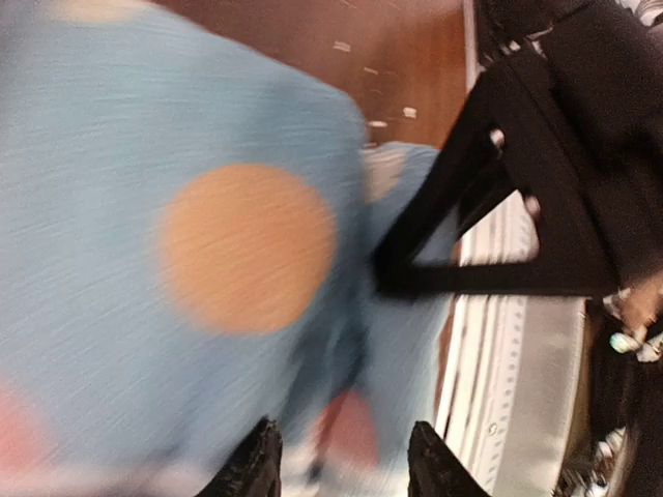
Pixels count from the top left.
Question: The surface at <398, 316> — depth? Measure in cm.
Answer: 12.7 centimetres

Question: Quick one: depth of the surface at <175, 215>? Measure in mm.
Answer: 91 millimetres

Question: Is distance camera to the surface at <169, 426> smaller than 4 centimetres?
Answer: No

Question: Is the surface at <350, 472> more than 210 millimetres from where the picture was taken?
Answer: No

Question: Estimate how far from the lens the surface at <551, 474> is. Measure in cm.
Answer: 43.9 centimetres

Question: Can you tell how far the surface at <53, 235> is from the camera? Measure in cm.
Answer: 6.7 centimetres

